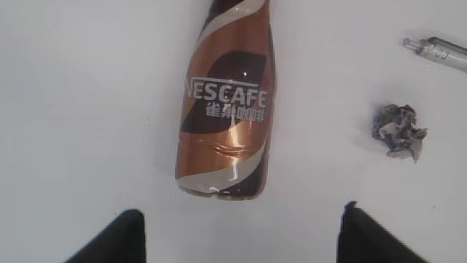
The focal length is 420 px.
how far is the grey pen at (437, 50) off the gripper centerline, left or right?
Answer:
right: 140 millimeters
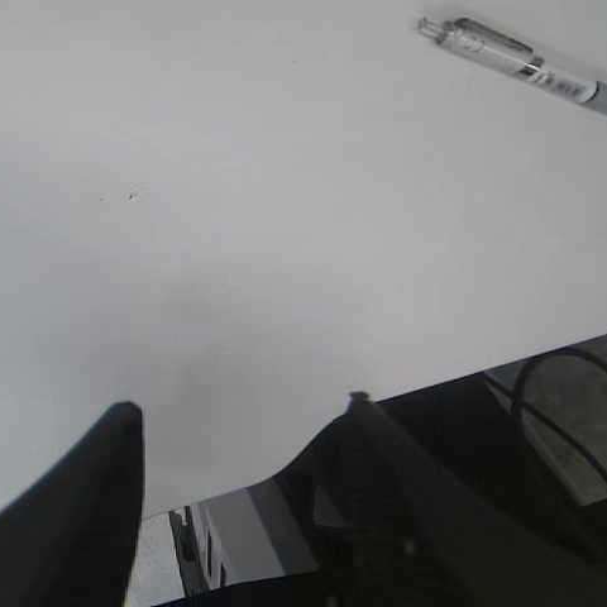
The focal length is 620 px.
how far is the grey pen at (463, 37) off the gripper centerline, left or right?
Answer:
right: 103 millimeters
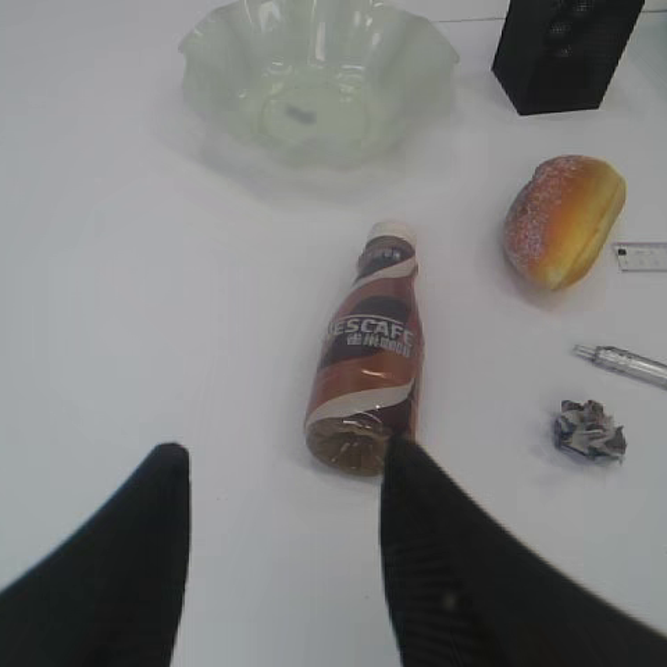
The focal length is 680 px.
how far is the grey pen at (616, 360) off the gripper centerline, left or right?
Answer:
right: 204 millimeters
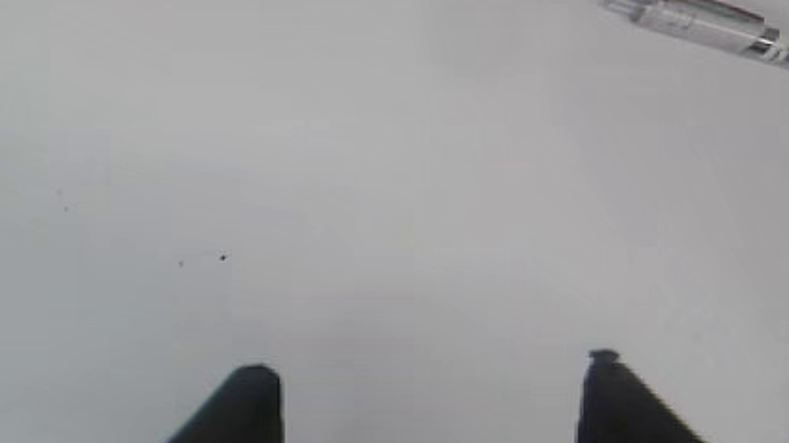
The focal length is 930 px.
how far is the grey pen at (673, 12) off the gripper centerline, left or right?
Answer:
right: 84 millimeters
